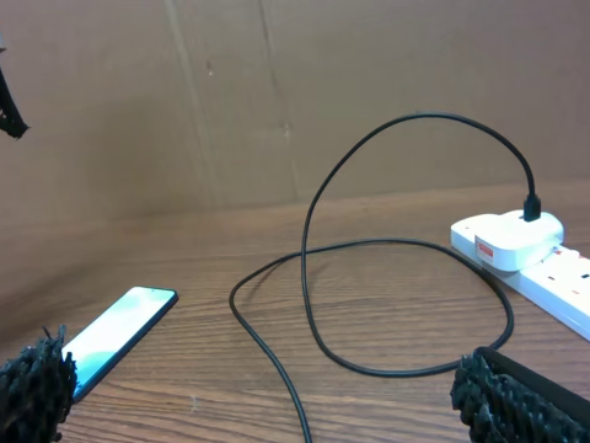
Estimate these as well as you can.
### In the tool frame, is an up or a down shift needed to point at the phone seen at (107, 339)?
down

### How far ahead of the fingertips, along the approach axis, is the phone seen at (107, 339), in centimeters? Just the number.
25.4

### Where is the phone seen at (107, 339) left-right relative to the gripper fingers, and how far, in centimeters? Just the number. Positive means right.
-17.6

